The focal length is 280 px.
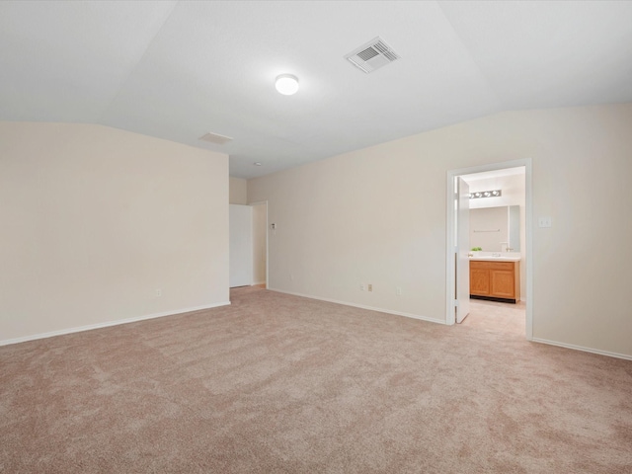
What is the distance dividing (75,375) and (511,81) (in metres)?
4.67

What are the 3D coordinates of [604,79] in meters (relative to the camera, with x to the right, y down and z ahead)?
(2.45, -1.34, 2.40)

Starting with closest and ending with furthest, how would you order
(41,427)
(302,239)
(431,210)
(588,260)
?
1. (41,427)
2. (588,260)
3. (431,210)
4. (302,239)

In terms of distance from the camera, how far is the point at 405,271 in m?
4.25

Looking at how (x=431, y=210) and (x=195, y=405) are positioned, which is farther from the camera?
(x=431, y=210)

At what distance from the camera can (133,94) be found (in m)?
2.91

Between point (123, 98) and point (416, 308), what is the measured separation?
14.6 feet

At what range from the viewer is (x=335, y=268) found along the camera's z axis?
17.1 feet

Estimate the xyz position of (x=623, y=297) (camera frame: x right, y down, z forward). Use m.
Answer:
(2.99, 0.59, 2.75)

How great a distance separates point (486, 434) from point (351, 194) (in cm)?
382

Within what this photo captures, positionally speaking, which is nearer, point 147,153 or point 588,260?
point 588,260

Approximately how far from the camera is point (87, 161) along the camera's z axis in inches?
146

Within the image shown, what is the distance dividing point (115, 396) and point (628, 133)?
5.05m

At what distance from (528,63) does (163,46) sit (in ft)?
9.53

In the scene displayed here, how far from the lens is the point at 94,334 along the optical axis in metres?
3.50

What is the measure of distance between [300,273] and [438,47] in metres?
4.47

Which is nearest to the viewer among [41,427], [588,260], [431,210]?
[41,427]

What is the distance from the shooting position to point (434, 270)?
394 centimetres

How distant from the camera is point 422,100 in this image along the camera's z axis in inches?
119

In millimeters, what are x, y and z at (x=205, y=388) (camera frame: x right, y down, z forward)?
(-860, 1183, 2207)

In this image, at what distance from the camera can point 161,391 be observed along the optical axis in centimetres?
217

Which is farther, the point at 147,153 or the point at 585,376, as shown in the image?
the point at 147,153

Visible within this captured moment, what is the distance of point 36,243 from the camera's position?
3.38 metres
